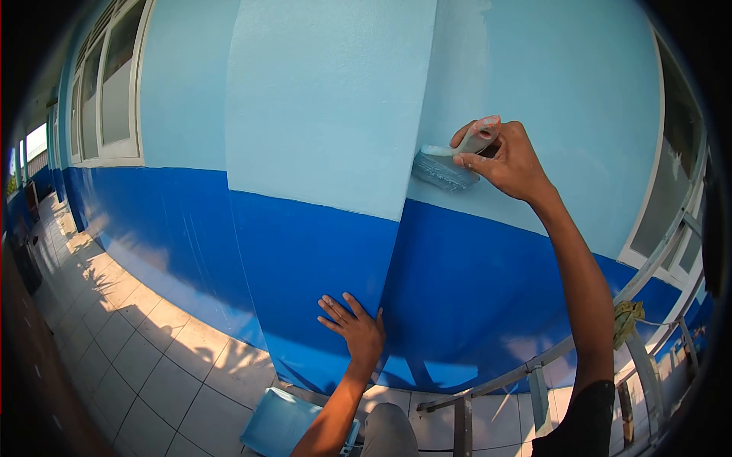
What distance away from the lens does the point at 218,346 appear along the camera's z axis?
877mm

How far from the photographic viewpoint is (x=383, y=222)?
363mm

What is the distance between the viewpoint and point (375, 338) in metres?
0.464

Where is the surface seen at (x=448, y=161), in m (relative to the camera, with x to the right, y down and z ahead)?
(0.120, -0.109, 0.304)

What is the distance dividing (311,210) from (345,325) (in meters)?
0.263

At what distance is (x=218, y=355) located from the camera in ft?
2.744

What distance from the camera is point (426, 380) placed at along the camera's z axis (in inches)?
31.78

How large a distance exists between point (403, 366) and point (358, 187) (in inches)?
28.09

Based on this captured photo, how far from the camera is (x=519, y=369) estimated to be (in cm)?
47.6

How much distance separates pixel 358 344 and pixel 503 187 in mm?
404

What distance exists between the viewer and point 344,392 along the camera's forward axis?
1.266ft

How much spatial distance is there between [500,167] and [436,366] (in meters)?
0.802

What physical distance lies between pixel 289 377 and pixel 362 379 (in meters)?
0.545

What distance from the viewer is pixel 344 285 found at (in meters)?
0.442

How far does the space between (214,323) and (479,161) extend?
48.31 inches

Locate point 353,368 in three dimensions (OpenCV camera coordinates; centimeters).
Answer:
(-1.9, 27.1, 43.3)

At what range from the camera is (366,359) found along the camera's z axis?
0.445m

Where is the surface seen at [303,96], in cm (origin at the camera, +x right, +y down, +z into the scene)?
(-8.4, -20.1, 28.3)
